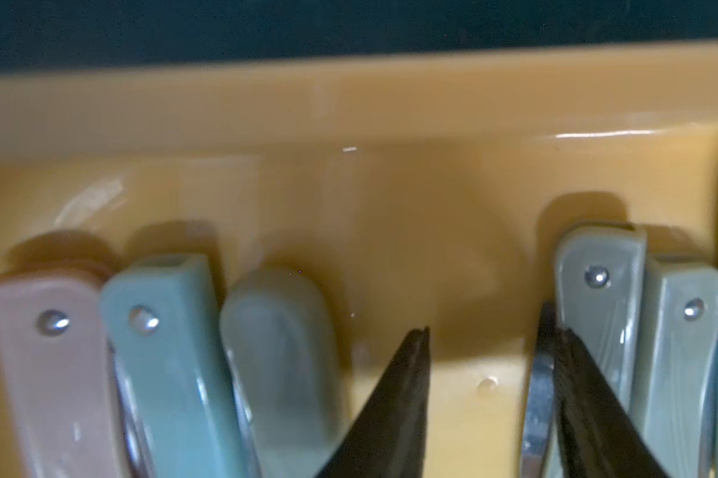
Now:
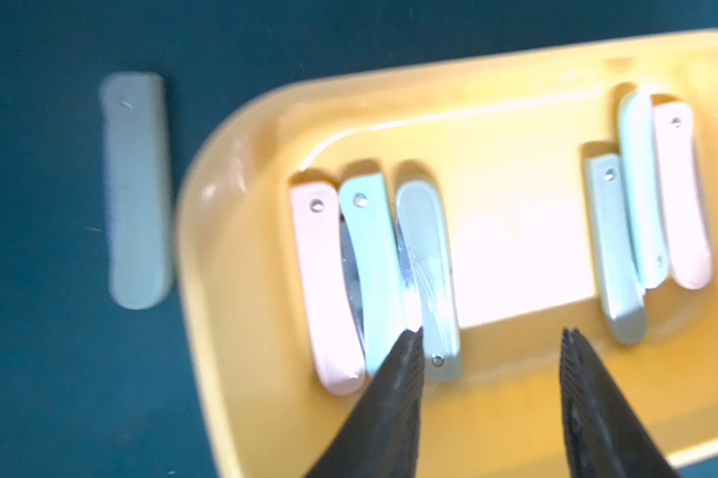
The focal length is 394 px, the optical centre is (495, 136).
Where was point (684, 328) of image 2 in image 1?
out of view
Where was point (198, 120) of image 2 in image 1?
out of view
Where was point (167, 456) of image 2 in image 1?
out of view
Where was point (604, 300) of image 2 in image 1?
out of view
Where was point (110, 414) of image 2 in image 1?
out of view
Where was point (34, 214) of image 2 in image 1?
out of view
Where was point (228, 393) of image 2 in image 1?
out of view
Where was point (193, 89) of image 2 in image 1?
out of view
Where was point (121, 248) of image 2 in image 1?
out of view
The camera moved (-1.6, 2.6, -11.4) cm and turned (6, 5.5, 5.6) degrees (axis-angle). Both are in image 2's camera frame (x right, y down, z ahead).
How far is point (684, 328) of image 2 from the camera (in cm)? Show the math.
In image 1: out of view, so can't triangulate
Estimated depth ≈ 21.5 cm
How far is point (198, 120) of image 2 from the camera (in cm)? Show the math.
In image 1: out of view, so can't triangulate
Estimated depth ≈ 18.4 cm
